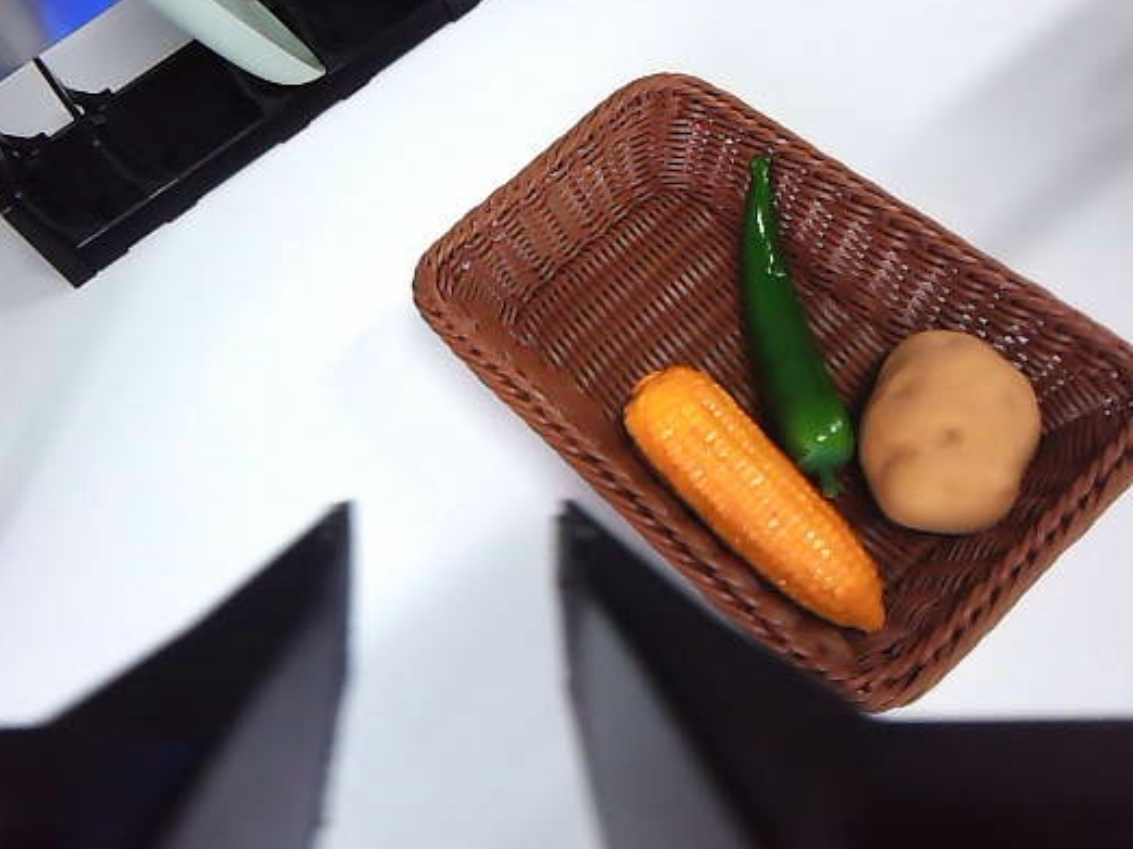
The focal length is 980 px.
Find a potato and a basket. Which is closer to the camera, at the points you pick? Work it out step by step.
Potato: at (947, 431), depth ≈ 39.3 cm
Basket: at (493, 283), depth ≈ 52.8 cm
Compare the depths: 39.3 < 52.8
Answer: potato
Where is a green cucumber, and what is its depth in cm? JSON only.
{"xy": [788, 337], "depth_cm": 46.1}
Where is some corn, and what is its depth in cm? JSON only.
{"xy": [752, 491], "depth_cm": 41.0}
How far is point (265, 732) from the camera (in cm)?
8.7
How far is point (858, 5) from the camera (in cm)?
60.3
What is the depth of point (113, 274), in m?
0.635
